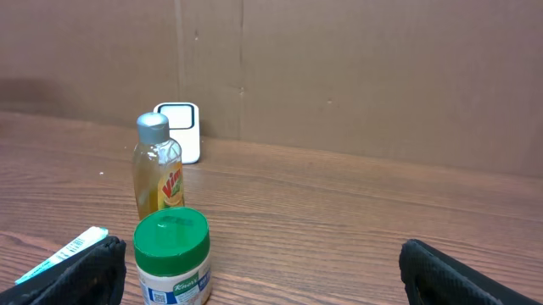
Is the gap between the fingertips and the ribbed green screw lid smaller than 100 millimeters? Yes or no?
No.
